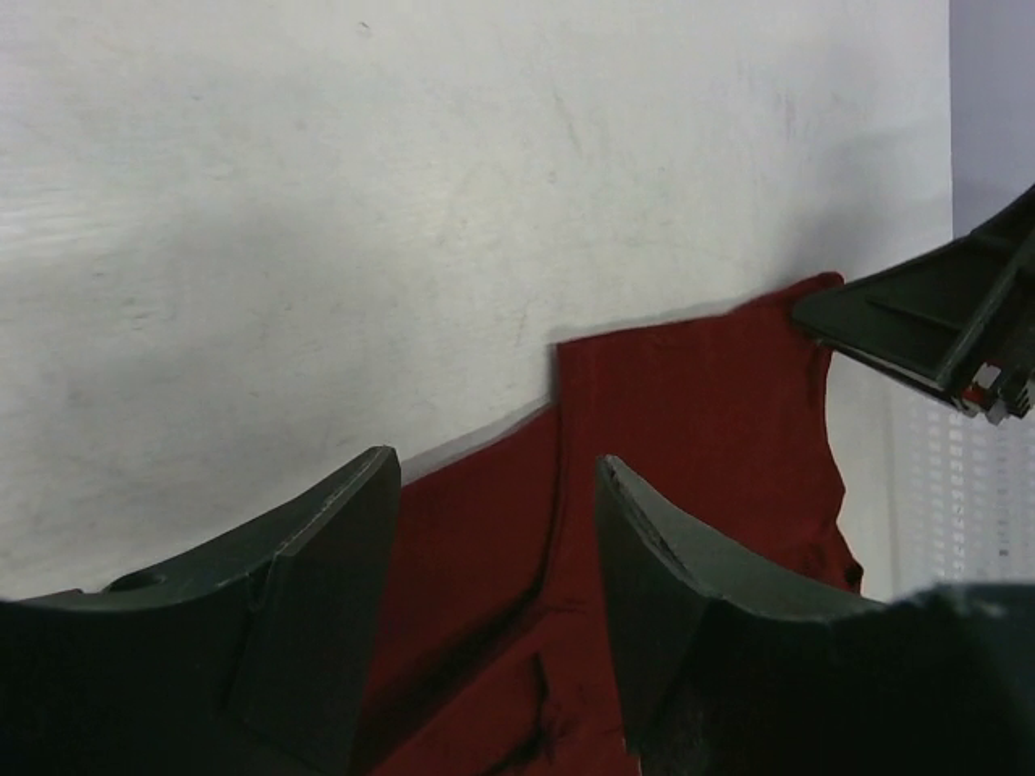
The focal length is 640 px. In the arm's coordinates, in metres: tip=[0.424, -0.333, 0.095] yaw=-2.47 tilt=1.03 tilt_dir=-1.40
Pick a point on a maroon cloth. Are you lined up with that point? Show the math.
Maroon cloth: at (490, 674)
Where the gripper would land if it went straight down: (359, 440)
Gap right in the image ≈ 0.049 m
Gap up in the image ≈ -0.090 m
Image right, in the arm's axes = (cos(yaw), sin(yaw)) = (cos(-2.47), sin(-2.47)) = (-0.783, -0.622)
Image up, in the arm's axes = (-sin(yaw), cos(yaw)) = (0.622, -0.783)
Move = gap right × image right + gap up × image up = 0.049 × (-0.783, -0.622) + (-0.090) × (0.622, -0.783) = (-0.094, 0.040) m
New position = tip + move = (0.424, -0.333) + (-0.094, 0.040) = (0.330, -0.293) m
Distance to move = √((-0.094)² + 0.040²) = 0.102 m
Lined up (within 0.02 m)? 0.102 ≥ 0.02, so no
